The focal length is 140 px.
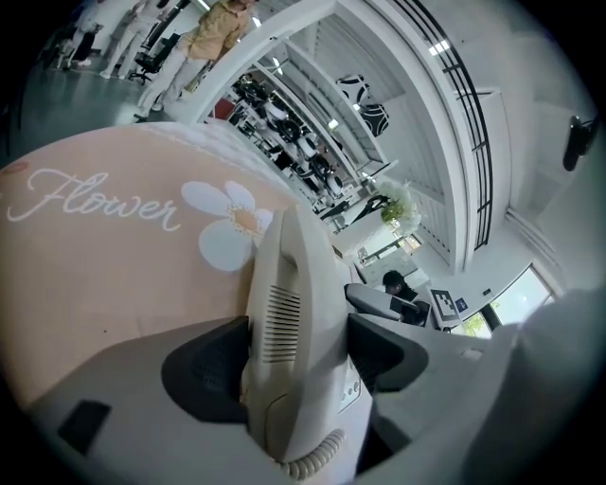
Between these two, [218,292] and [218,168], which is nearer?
[218,292]

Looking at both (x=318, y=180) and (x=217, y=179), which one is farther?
(x=318, y=180)

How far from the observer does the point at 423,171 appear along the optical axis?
2.076m

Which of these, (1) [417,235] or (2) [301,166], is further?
(1) [417,235]

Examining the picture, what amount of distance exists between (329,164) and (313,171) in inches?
11.04

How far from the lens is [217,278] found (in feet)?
0.389

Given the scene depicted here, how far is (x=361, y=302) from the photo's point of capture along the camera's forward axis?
6.05 inches

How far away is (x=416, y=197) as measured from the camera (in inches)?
115.56

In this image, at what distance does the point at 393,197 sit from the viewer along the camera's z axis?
0.292 meters

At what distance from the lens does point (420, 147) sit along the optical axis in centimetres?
169.8

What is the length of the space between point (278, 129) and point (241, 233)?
64.70 inches

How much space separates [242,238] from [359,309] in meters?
0.169

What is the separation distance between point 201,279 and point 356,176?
5.950ft

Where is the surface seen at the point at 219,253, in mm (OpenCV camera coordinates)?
(-84, 10, 135)

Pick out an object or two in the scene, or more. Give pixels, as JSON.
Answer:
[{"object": "handset", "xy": [284, 276]}]

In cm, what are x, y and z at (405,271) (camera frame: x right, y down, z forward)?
(261.1, 69.4, 308.6)

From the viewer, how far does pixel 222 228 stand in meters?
0.156

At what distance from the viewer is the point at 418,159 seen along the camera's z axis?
1.975m
